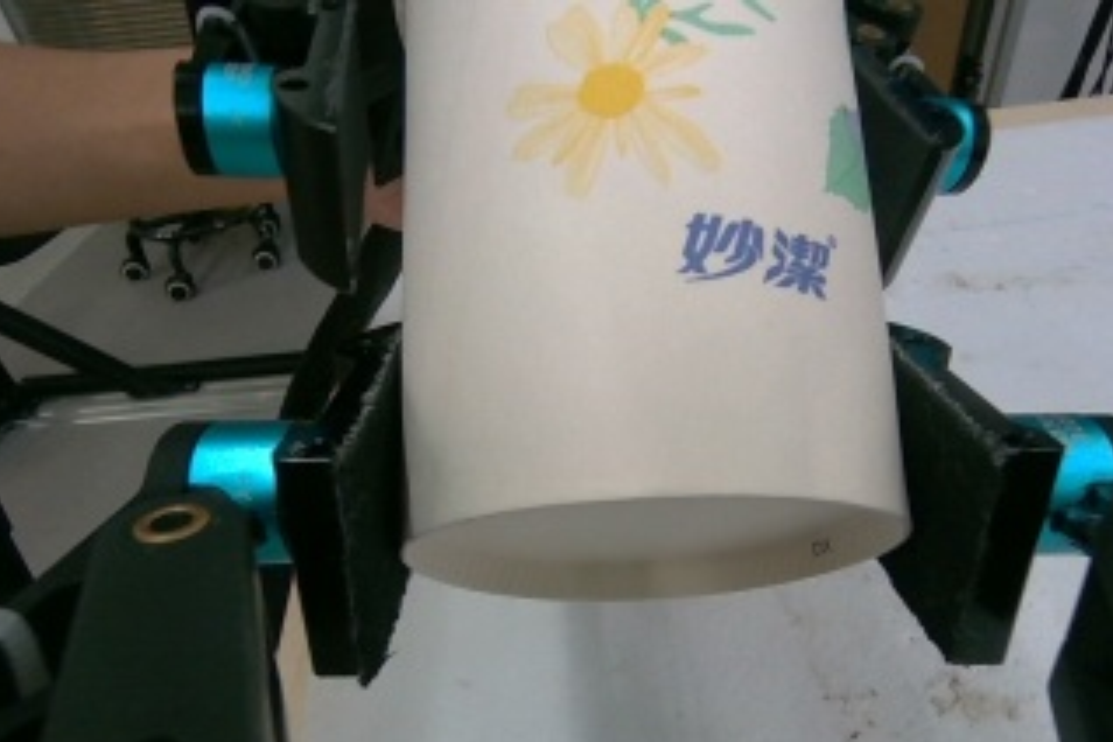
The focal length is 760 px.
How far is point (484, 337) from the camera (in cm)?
7.9
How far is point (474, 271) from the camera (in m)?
0.081
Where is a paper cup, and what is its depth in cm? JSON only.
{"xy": [652, 425], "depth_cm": 7.3}
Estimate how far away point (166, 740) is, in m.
0.051
